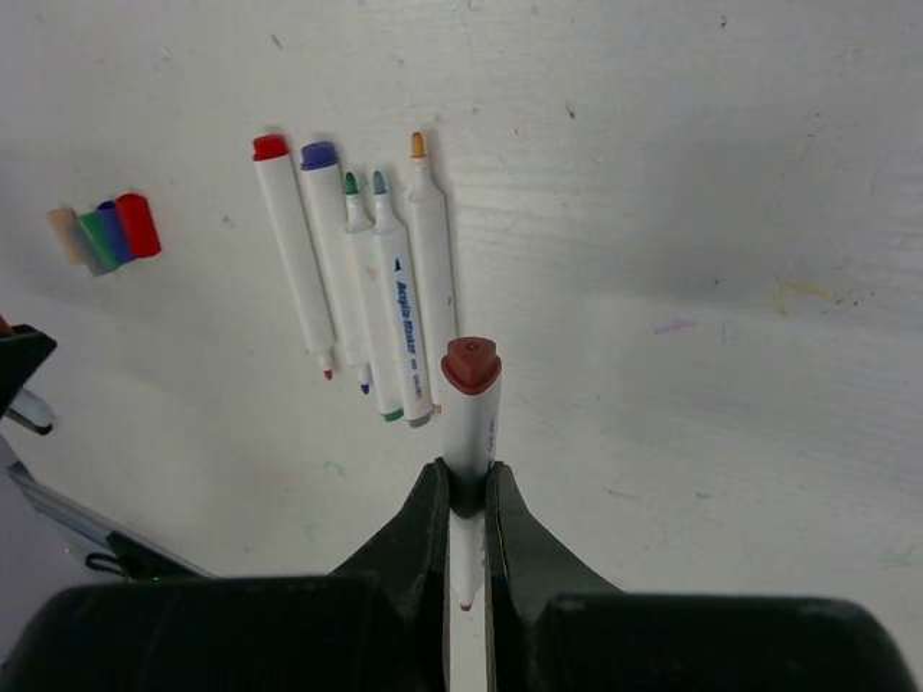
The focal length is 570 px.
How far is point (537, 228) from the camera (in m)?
0.182
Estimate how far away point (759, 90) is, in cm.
13.4
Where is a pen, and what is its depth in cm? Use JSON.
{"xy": [270, 150], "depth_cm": 20.8}
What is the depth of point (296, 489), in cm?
36.2
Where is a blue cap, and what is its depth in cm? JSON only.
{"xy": [319, 154], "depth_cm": 19.8}
